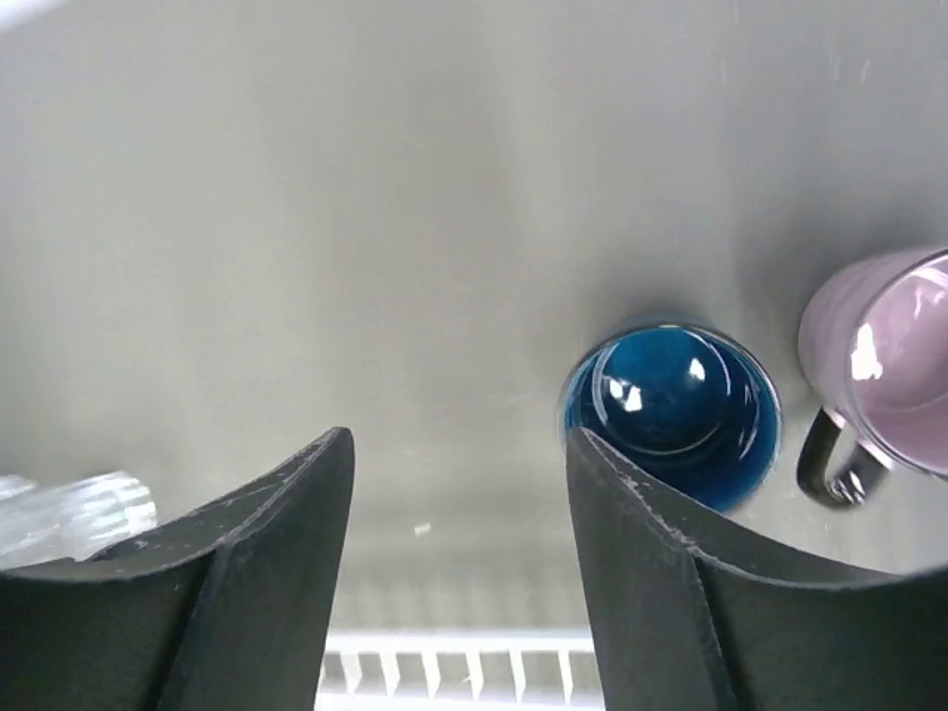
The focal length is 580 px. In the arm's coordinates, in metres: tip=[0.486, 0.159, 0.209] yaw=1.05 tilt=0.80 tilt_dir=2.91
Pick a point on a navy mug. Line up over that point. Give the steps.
Navy mug: pixel (670, 391)
Spot straight below the gripper: (556, 360)
Error right in the image ≈ 0.062 m
Error up in the image ≈ -0.013 m
Image right, in the arm's axes = (cos(yaw), sin(yaw)) = (cos(1.05), sin(1.05)) = (0.498, 0.867)
Image up, in the arm's axes = (-sin(yaw), cos(yaw)) = (-0.867, 0.498)
Move = error right × image right + error up × image up = 0.062 × (0.498, 0.867) + (-0.013) × (-0.867, 0.498) = (0.042, 0.047) m
Target = tip + move = (0.486, 0.159) + (0.042, 0.047) = (0.528, 0.206) m
Length of the move = √(0.042² + 0.047²) = 0.063 m
Lined up before the move (within 0.02 m)? 0.063 ≥ 0.02, so no
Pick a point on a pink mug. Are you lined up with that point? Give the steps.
Pink mug: pixel (890, 378)
Spot straight below the gripper: (556, 360)
Error right in the image ≈ 0.168 m
Error up in the image ≈ -0.002 m
Image right, in the arm's axes = (cos(yaw), sin(yaw)) = (cos(1.05), sin(1.05)) = (0.498, 0.867)
Image up, in the arm's axes = (-sin(yaw), cos(yaw)) = (-0.867, 0.498)
Move = error right × image right + error up × image up = 0.168 × (0.498, 0.867) + (-0.002) × (-0.867, 0.498) = (0.085, 0.145) m
Target = tip + move = (0.486, 0.159) + (0.085, 0.145) = (0.571, 0.304) m
Length of the move = √(0.085² + 0.145²) = 0.168 m
Lined up (within 0.02 m)? 0.168 ≥ 0.02, so no
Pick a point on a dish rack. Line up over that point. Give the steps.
Dish rack: pixel (531, 670)
Spot straight below the gripper: (556, 360)
Error right in the image ≈ -0.012 m
Error up in the image ≈ -0.200 m
Image right, in the arm's axes = (cos(yaw), sin(yaw)) = (cos(1.05), sin(1.05)) = (0.498, 0.867)
Image up, in the arm's axes = (-sin(yaw), cos(yaw)) = (-0.867, 0.498)
Move = error right × image right + error up × image up = -0.012 × (0.498, 0.867) + (-0.200) × (-0.867, 0.498) = (0.167, -0.110) m
Target = tip + move = (0.486, 0.159) + (0.167, -0.110) = (0.653, 0.049) m
Length of the move = √(0.167² + (-0.110)²) = 0.200 m
Lined up before the move (within 0.02 m)? 0.200 ≥ 0.02, so no
